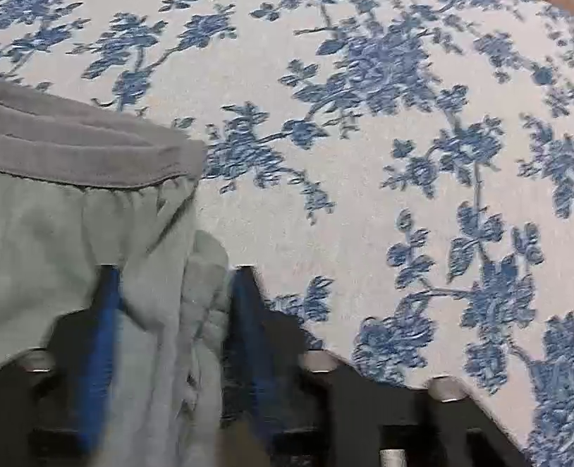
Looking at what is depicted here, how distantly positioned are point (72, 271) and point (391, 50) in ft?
0.607

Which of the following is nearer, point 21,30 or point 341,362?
point 341,362

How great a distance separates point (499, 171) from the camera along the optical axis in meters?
0.176

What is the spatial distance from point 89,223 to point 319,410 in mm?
93

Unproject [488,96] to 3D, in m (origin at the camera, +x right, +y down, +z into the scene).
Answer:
(0.107, -0.064, 0.202)

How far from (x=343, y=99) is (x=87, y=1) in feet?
0.543

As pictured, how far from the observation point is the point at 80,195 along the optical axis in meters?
0.132

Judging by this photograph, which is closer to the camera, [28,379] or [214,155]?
[28,379]

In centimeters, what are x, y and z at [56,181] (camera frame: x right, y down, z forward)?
(-7.6, -1.6, 13.2)

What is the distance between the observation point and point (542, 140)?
0.623ft

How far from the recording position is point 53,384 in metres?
0.068

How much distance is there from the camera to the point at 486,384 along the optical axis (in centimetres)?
12.7

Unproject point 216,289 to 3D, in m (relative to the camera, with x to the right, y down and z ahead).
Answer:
(-0.019, 0.016, 0.122)

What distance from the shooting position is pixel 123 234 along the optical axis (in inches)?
5.05

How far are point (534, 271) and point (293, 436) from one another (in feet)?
0.410

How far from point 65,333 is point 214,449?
5.3 centimetres

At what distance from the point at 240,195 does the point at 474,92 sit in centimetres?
13.6

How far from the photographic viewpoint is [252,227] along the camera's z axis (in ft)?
0.485

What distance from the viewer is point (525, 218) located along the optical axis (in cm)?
16.3

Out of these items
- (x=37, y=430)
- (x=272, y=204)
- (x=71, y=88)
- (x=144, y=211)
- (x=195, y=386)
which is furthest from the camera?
(x=71, y=88)

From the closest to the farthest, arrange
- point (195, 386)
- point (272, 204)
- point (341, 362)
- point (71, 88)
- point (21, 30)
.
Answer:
point (341, 362) → point (195, 386) → point (272, 204) → point (71, 88) → point (21, 30)

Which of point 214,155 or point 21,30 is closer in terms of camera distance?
point 214,155

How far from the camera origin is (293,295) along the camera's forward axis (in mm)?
137
